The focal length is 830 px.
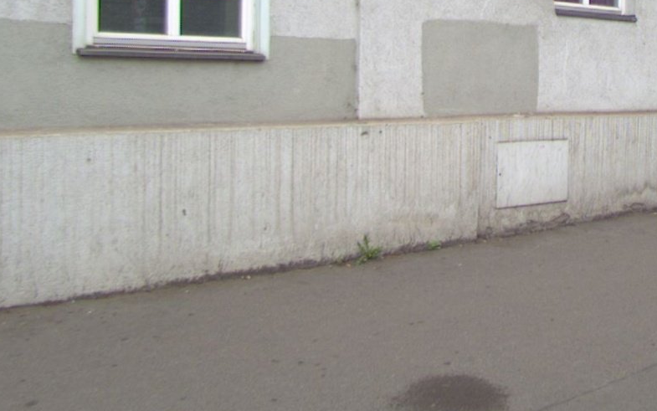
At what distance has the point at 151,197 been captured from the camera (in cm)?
531

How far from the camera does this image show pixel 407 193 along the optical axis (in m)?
6.18

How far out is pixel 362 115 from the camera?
608 centimetres

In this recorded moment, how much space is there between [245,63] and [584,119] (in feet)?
10.3

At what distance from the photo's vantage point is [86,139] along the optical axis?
510 cm

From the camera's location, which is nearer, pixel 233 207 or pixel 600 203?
pixel 233 207

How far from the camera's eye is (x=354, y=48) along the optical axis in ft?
19.7

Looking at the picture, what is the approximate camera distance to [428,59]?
248 inches

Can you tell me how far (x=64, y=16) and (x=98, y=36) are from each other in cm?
24

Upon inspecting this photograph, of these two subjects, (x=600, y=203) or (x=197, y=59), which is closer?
(x=197, y=59)

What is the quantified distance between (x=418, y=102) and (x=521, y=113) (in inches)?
40.1

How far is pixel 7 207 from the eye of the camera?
4.97 metres

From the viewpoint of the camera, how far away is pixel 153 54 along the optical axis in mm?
5372

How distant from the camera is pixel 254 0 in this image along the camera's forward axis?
5.72 meters

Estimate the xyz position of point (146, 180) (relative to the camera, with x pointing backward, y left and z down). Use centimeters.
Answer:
(-527, 106, -16)

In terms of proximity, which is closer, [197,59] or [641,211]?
[197,59]

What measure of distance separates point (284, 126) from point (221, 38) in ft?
2.29

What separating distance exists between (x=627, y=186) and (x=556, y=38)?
1.55 meters

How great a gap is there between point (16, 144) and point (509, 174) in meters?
3.59

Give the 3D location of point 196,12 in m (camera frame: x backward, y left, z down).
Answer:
(-5.58, 0.86, -1.21)

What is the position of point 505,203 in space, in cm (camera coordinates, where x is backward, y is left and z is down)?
(-668, -142, 0)
